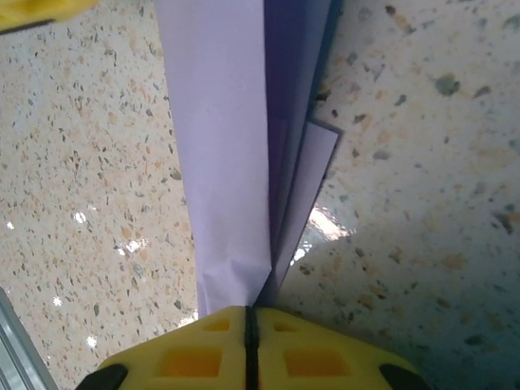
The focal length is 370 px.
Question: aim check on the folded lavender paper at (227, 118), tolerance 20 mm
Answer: No

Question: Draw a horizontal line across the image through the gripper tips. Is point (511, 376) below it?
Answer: Yes

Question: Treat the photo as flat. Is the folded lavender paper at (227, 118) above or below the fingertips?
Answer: Above

